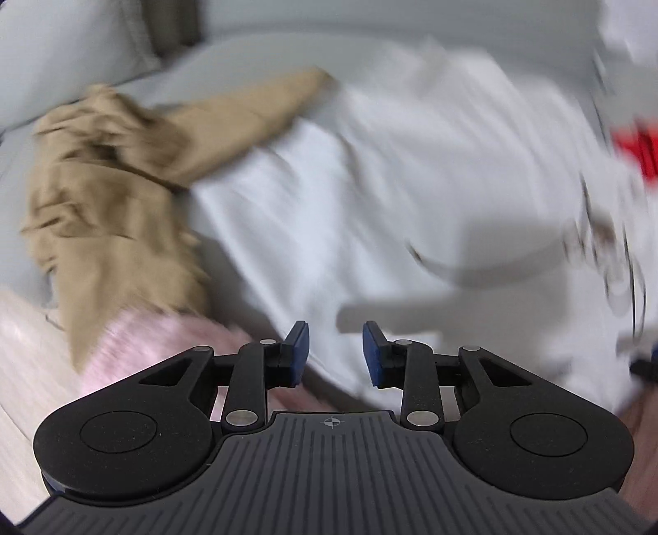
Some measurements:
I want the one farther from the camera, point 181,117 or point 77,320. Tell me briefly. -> Of point 181,117 and point 77,320, the one sitting further away is point 181,117.
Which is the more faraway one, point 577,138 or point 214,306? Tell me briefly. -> When point 577,138 and point 214,306 are compared by camera distance, the farther is point 577,138.
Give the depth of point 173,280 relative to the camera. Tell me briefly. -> Point 173,280 appears at a camera distance of 19.7 cm.
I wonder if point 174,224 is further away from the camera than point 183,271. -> Yep.
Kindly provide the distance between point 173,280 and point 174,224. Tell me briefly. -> Measured in 3D, the distance from point 173,280 to point 174,224 is 6.6 cm.
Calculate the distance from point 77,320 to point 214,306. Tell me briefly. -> In the real scene, point 77,320 and point 214,306 are separated by 13.4 cm, point to point.
